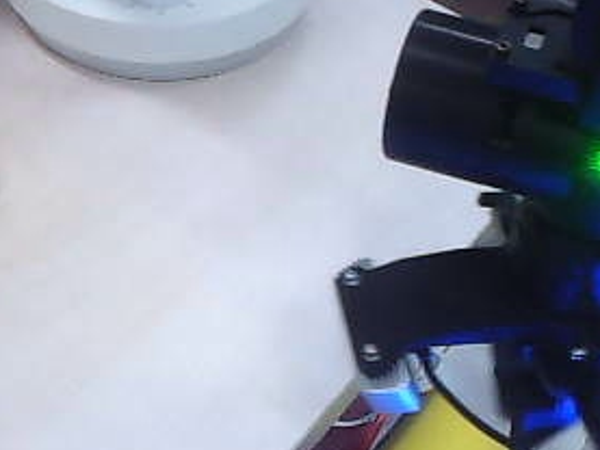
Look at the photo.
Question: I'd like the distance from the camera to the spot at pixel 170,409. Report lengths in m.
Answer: roughly 0.49 m

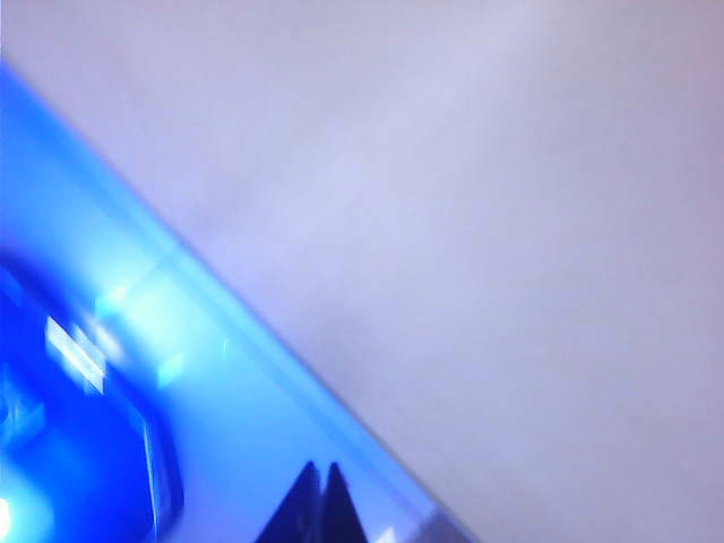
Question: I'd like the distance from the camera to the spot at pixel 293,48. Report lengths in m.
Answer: roughly 0.10 m

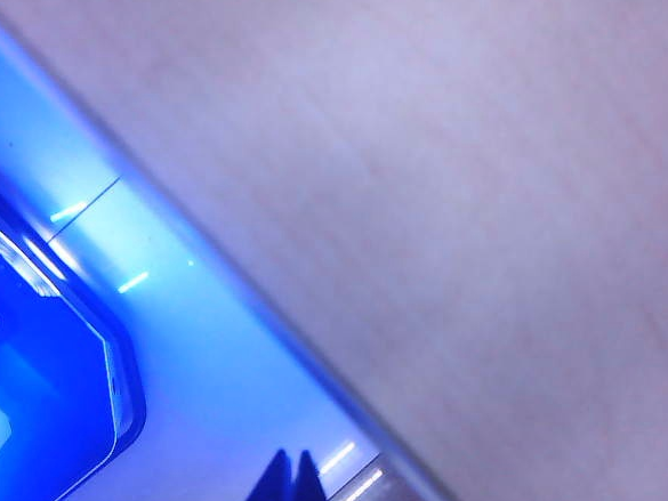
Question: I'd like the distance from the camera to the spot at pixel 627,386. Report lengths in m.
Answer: roughly 0.07 m

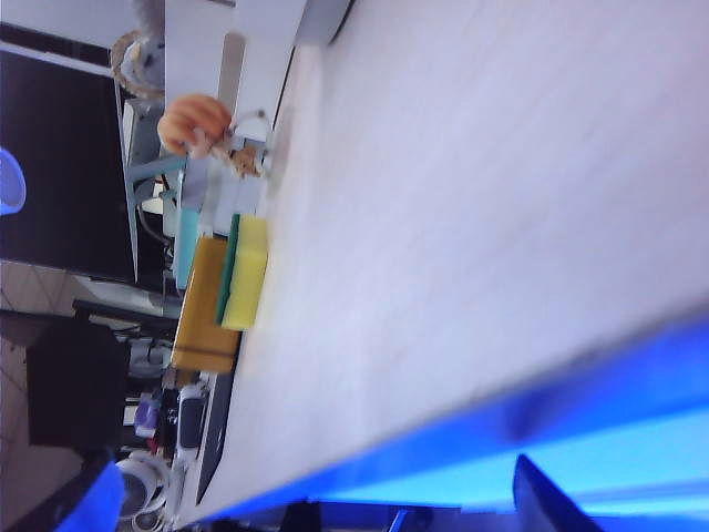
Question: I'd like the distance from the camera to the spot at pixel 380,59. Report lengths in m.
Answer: roughly 0.16 m

